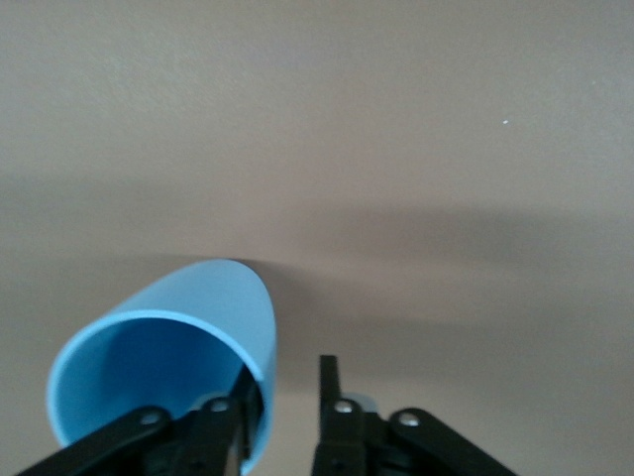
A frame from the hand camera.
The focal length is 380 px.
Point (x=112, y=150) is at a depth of 8.6 inches.
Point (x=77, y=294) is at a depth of 9.5 inches.
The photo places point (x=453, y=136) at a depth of 8.4 inches.
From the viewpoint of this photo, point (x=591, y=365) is 9.6 inches away.
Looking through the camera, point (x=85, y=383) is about 5.9 inches away.
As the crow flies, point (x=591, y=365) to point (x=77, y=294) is 13.0 inches.
